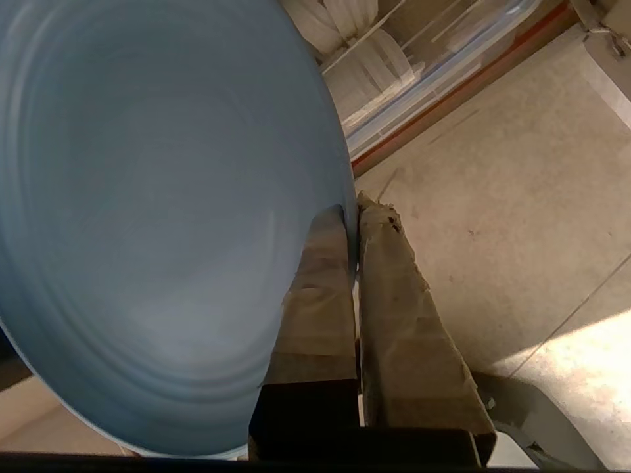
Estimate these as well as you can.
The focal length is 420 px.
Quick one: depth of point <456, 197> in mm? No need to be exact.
640
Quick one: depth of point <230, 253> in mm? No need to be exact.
181
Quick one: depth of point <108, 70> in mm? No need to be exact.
173
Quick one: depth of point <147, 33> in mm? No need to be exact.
162
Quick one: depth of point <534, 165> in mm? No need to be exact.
584
